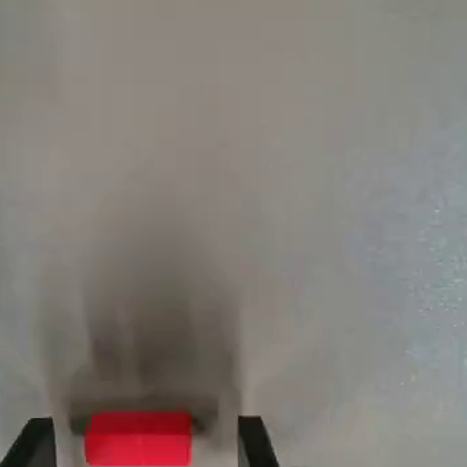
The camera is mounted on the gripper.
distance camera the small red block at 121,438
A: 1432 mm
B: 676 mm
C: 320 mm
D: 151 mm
D
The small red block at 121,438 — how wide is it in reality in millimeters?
16 mm
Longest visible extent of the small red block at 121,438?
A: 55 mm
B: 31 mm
B
